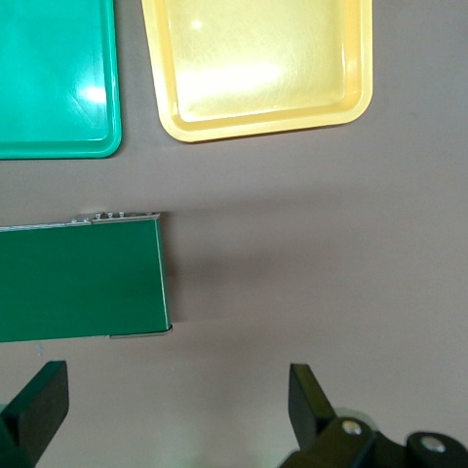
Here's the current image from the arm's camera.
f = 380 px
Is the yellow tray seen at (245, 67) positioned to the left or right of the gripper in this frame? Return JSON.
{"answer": "right"}
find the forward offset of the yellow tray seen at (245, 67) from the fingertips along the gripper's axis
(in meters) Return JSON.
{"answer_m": 0.342}
